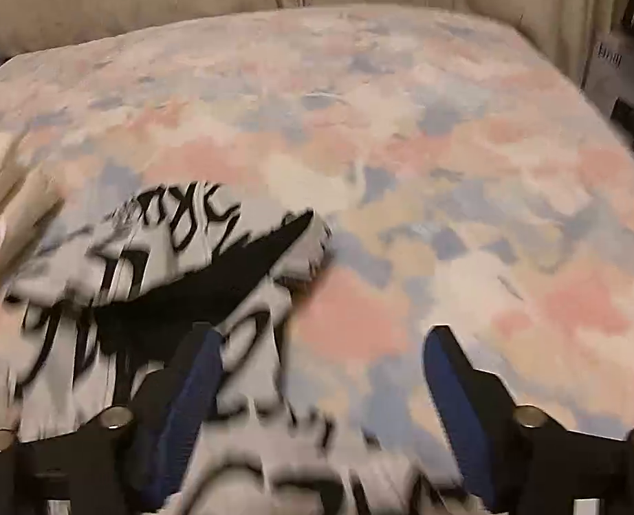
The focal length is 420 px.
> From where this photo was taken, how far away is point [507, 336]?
14.1 inches
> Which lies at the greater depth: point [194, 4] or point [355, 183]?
Point [194, 4]
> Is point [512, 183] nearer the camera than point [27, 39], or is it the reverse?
Point [512, 183]
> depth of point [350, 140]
22.5 inches
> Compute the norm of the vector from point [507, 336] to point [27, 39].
66.3 inches
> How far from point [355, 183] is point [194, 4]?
38.7 inches
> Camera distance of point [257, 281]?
15.7 inches
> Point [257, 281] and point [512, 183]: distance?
13.5 inches
